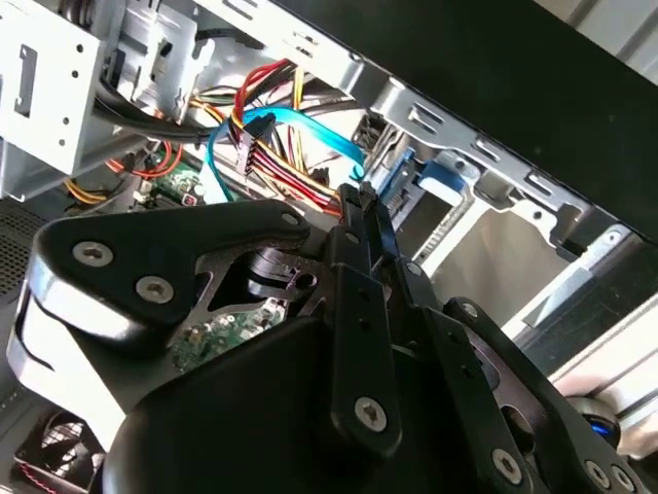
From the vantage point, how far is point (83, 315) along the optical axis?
0.067 metres

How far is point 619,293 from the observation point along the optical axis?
145 mm

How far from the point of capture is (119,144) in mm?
269

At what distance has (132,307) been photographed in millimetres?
68

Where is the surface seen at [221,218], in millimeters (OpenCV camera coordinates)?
(-26, -6, 100)

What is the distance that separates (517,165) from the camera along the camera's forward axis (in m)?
0.135

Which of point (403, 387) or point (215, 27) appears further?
point (215, 27)

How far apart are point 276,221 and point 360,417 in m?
0.061

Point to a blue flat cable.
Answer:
[317, 130]

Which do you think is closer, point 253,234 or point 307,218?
point 253,234

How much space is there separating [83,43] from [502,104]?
0.481 ft

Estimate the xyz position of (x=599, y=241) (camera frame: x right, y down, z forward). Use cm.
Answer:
(9.7, -0.1, 14.4)

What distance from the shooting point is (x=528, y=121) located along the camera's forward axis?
124mm

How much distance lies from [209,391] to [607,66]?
5.22 inches

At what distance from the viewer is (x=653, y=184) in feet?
0.415

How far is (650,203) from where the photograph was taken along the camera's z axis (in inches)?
5.08

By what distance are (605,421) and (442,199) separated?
14.15 inches
